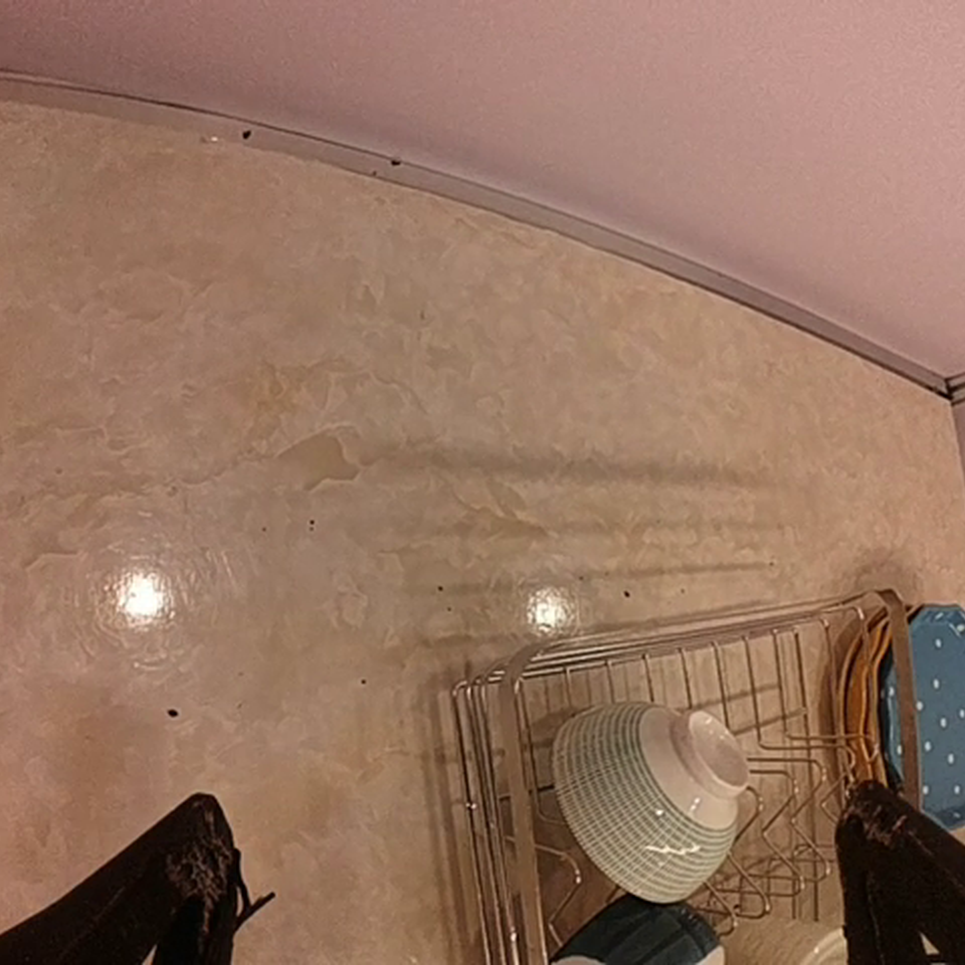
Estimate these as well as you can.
- From where this photo was taken, how far away is the bowl at (650, 779), in cm? A rough figure will do. Digits only.
= 29
- left or right for the bowl at (650, 779)
= right
